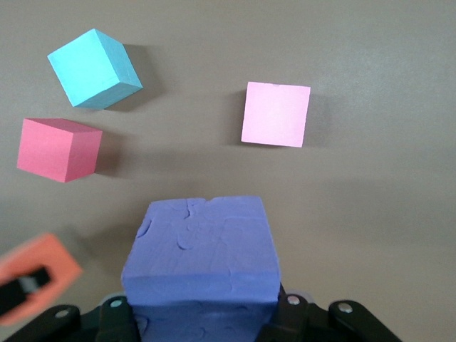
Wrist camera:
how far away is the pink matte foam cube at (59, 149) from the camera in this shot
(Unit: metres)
0.303 metres
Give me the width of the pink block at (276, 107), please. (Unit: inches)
2.4 inches
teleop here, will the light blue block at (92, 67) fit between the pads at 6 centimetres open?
No
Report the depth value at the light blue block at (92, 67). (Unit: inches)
11.2 inches
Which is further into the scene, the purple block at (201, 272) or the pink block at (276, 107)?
The pink block
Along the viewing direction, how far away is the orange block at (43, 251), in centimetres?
34.0 centimetres
